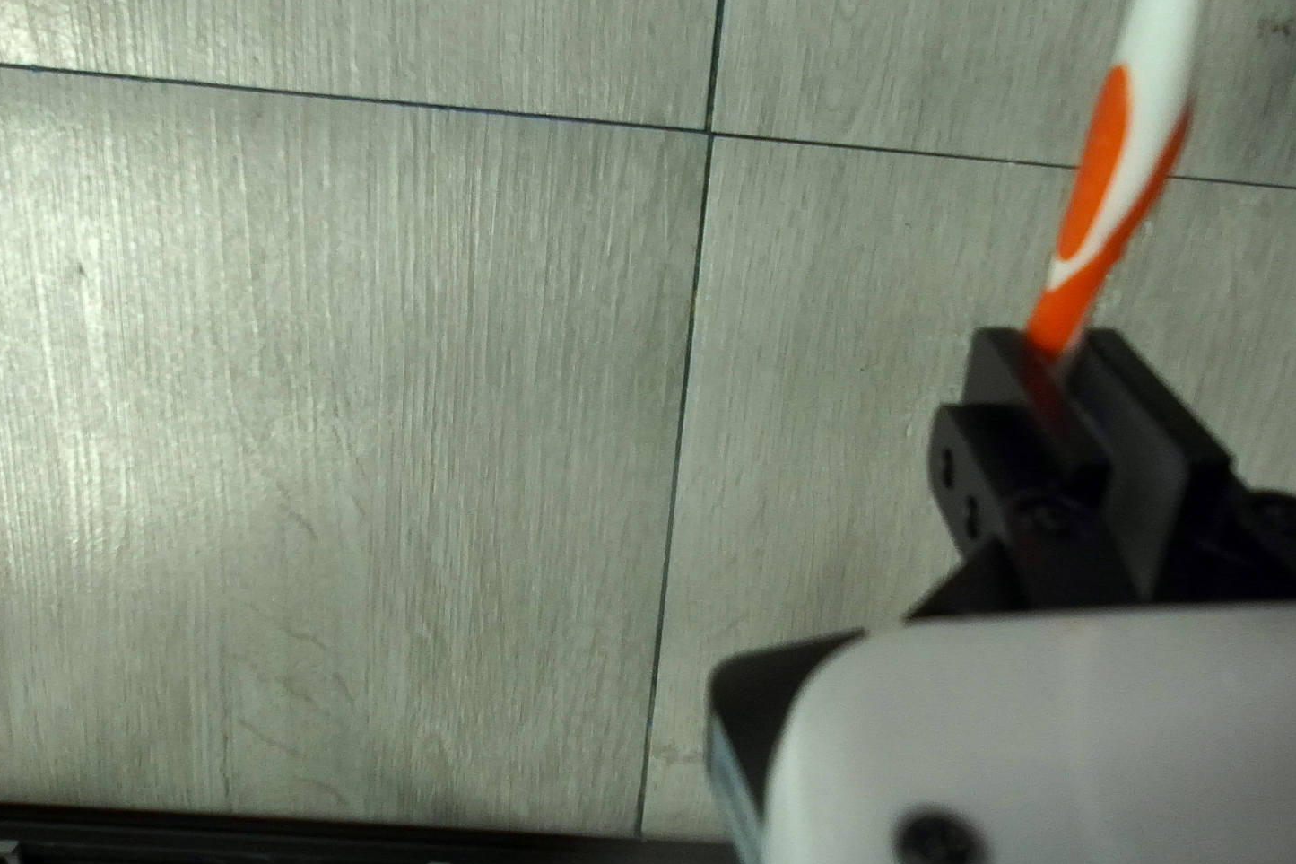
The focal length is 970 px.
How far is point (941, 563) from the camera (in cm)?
38.5
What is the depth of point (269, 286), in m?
0.339
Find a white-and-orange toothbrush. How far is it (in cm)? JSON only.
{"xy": [1140, 118], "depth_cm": 11.7}
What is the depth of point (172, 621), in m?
0.386
